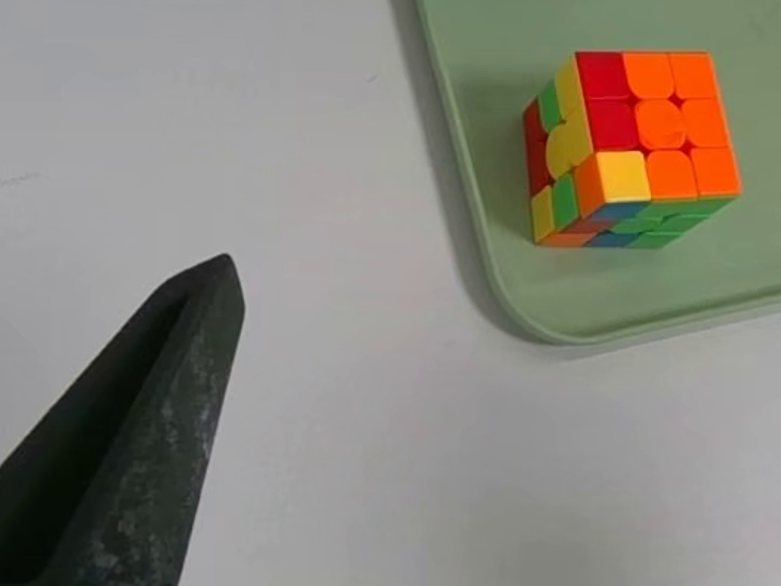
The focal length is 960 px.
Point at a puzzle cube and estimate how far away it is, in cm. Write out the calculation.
Location: (623, 123)
Opposite edges: (527, 149), (731, 149)
Apparent size = 731 - 527 = 204 px
Physical size ≈ 7.5 cm
Distance = focal length · physical size / apparent size = 960 · 7.5 / 204 = 35.3 cm
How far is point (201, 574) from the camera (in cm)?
30.0
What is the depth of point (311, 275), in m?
0.334
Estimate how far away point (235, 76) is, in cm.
34.1
